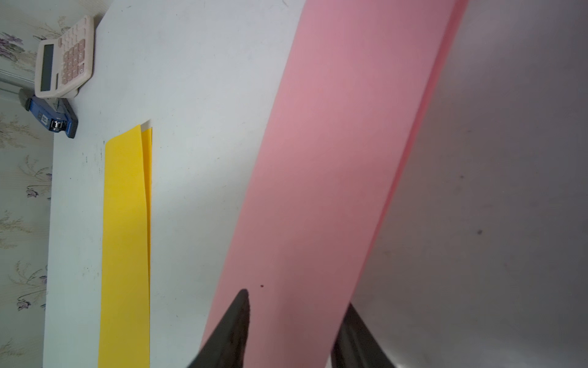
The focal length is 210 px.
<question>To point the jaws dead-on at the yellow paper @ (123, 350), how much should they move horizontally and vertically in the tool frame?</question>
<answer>Left by 188 millimeters / down by 176 millimeters.</answer>
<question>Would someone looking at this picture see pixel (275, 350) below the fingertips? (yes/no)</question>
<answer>Yes.</answer>
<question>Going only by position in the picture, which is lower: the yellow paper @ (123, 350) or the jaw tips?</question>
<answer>The yellow paper @ (123, 350).</answer>
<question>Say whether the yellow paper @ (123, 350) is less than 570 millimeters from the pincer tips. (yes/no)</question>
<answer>Yes.</answer>
